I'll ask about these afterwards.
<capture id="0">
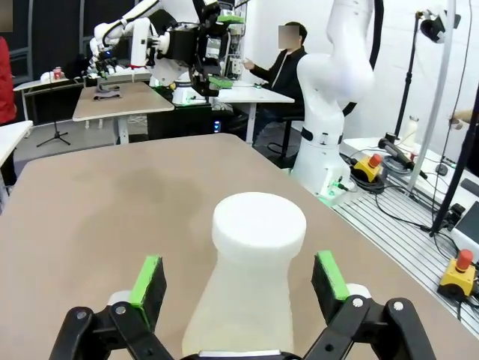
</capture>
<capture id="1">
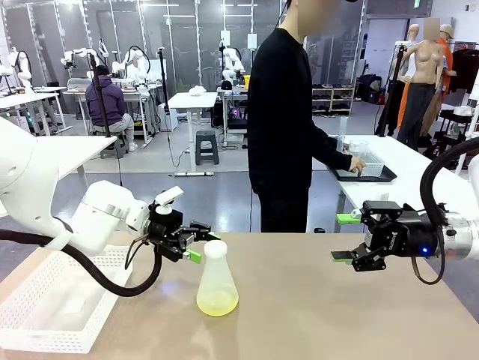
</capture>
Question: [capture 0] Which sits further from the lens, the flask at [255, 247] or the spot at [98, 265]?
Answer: spot at [98, 265]

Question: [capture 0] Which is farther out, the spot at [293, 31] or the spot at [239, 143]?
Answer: spot at [293, 31]

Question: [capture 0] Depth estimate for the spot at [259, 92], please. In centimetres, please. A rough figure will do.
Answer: 201

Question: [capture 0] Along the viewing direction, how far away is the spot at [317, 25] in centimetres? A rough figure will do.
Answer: 289

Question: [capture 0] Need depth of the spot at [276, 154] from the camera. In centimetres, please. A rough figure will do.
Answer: 284

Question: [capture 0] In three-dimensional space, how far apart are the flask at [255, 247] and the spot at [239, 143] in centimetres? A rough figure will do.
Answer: 61

